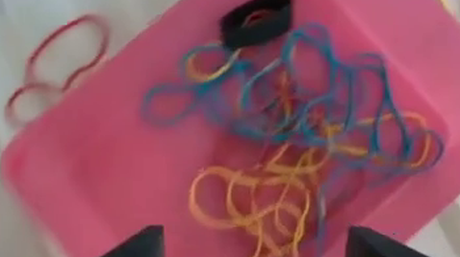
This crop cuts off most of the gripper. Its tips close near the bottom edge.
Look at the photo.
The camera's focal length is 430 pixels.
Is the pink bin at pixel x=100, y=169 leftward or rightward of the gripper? left
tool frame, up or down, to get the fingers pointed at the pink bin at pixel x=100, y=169 down
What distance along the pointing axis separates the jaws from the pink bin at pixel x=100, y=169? 19 centimetres
